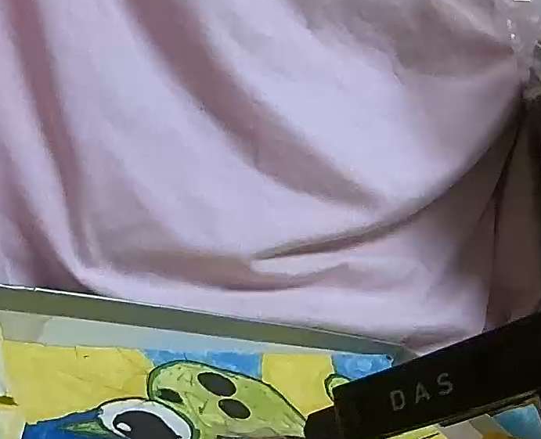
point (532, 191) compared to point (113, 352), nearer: point (113, 352)
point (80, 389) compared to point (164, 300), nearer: point (80, 389)
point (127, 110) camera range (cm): 34.2
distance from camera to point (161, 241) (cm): 34.8
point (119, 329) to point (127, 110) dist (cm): 13.2
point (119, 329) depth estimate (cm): 33.1
